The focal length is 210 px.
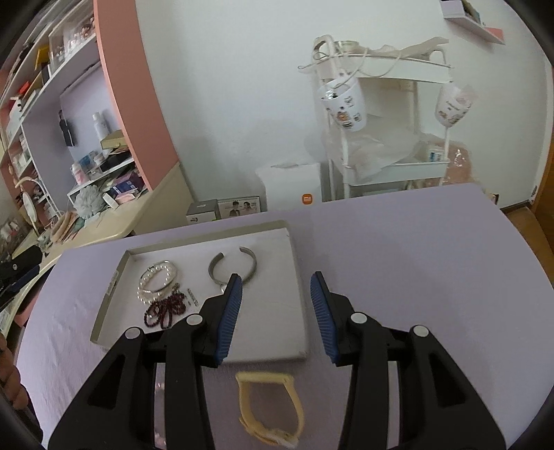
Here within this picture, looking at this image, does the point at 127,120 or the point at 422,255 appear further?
the point at 127,120

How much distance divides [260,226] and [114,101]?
54.5 centimetres

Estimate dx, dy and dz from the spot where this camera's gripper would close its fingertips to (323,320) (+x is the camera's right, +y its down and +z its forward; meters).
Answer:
(0.020, 0.006, -0.043)

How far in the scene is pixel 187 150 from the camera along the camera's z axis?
0.75 m

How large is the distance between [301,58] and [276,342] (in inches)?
30.16

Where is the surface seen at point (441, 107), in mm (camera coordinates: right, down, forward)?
(436, -311, 370)

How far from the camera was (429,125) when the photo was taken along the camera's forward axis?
0.64 metres

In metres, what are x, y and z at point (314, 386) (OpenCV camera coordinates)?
(0.035, 0.147, 0.152)

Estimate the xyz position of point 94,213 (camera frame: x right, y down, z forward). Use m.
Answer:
(-0.656, -0.043, 0.560)

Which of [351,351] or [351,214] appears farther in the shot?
[351,214]

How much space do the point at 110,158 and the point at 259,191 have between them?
606mm

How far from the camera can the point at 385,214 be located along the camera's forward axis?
0.30m

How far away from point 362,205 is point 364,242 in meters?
0.09

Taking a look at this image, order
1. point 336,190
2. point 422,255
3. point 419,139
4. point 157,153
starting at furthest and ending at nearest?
point 336,190, point 157,153, point 419,139, point 422,255

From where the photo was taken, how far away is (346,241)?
0.28 m

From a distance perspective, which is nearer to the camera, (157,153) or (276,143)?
(157,153)

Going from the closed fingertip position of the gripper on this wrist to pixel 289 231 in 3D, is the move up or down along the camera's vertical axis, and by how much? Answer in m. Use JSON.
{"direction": "up", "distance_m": 0.028}

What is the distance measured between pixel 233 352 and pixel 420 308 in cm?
20.7

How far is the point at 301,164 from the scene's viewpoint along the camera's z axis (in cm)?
80.7

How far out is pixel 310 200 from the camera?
0.78 metres

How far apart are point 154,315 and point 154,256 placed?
114 millimetres

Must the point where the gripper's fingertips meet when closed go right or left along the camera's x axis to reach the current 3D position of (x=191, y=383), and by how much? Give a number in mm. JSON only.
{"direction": "left", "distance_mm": 25}

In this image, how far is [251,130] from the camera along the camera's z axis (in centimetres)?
72.0

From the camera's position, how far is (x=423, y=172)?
513 millimetres

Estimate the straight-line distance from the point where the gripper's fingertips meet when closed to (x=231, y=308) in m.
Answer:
0.04

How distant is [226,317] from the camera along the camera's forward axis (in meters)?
0.08

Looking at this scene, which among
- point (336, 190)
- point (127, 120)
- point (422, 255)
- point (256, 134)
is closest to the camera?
point (422, 255)
